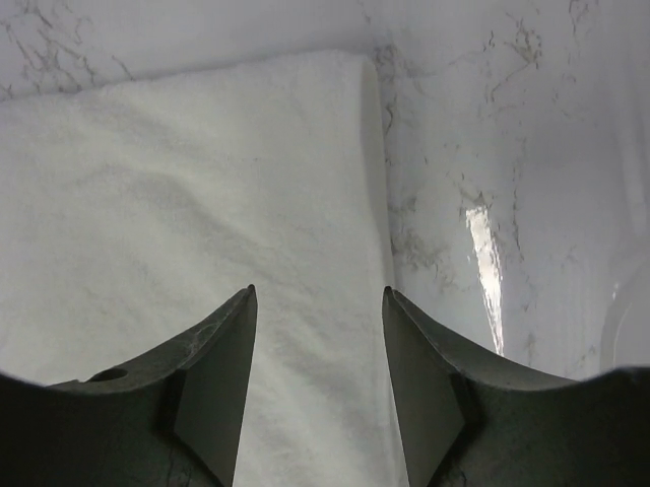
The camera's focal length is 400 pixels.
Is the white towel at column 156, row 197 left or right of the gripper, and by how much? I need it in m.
Left 0.103 meters.

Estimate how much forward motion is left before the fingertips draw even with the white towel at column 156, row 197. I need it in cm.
10.6 centimeters.

